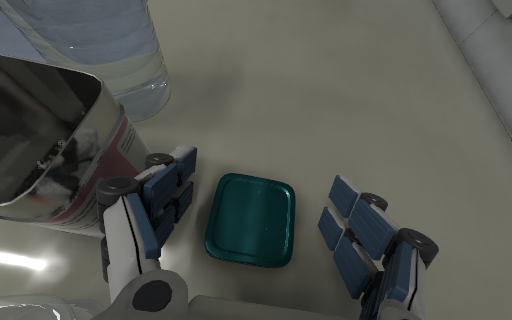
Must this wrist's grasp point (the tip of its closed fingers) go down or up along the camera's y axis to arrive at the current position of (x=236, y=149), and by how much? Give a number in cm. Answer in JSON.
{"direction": "up", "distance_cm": 3.7}

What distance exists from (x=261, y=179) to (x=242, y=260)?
72 millimetres

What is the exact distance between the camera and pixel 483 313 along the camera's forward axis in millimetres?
182

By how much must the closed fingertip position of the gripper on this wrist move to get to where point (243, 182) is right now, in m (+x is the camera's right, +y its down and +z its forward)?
(-0.016, -0.004, 0.044)

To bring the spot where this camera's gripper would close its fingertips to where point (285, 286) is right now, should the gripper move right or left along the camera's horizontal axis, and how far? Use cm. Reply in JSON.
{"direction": "right", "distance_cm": 2.1}

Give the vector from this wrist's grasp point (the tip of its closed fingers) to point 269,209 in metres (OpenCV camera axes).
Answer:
(0.008, 0.020, 0.035)

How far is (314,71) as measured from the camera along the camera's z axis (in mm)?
310

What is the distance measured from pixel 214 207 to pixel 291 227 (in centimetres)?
7.1

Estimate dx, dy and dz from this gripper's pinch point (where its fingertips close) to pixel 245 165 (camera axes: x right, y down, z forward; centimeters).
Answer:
(-1.6, -1.9, 7.1)

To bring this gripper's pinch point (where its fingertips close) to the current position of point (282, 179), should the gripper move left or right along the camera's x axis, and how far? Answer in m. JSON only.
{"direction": "right", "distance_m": 0.025}

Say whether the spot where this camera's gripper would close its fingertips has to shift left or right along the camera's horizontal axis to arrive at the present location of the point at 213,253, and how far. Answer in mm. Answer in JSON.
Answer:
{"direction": "left", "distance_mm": 38}

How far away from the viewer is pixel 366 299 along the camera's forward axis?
102 mm

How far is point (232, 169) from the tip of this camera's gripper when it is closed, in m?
0.075

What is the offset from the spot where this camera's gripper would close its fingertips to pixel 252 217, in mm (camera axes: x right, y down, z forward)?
(-7, 26, 29)

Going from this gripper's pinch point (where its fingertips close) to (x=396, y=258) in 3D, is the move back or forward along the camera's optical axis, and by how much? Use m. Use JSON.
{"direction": "back", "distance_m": 0.070}

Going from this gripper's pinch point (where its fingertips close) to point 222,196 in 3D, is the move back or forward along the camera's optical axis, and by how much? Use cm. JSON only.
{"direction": "forward", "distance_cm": 3.5}

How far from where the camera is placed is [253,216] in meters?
0.177

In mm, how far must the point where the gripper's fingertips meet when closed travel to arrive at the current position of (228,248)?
56

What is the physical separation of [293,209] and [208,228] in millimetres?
78

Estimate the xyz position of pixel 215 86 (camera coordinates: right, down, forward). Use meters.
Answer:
(-0.054, -0.099, 0.266)
